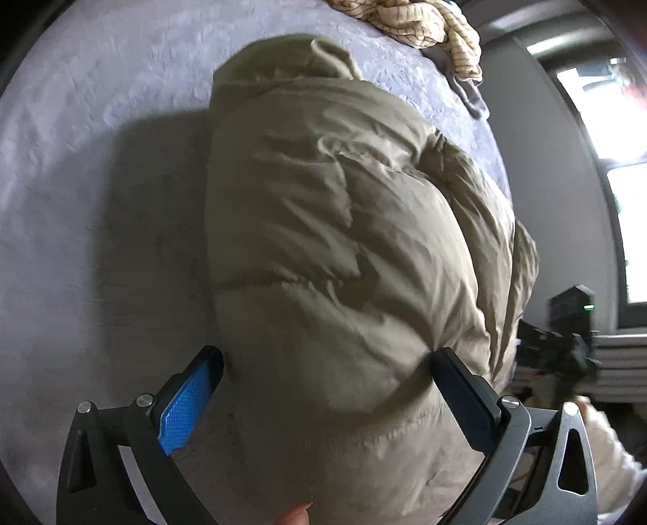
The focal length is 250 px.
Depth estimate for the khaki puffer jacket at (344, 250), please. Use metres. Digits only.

0.096

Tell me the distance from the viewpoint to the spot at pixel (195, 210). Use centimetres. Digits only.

15.3

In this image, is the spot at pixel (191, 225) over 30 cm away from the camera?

No

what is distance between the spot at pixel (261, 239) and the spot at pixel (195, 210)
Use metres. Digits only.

0.091

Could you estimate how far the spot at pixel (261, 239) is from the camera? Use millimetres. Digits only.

97

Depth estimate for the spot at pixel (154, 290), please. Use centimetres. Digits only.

13.8

